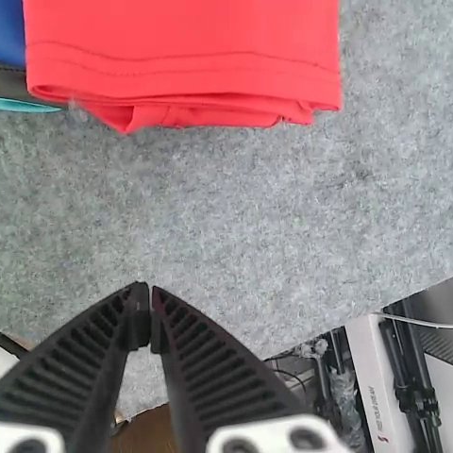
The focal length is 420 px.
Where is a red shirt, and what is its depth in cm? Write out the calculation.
Location: (179, 57)
Edge pixels: (26, 66), (339, 66)
Size in the image = 339 - 26 = 313 px
True size ~ 13.4 cm
Depth = focal length * true size / size in the image = 420 * 13.4 / 313 = 18.0 cm
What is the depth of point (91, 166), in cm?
24.4
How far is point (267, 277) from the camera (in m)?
0.287
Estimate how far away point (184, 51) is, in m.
0.166
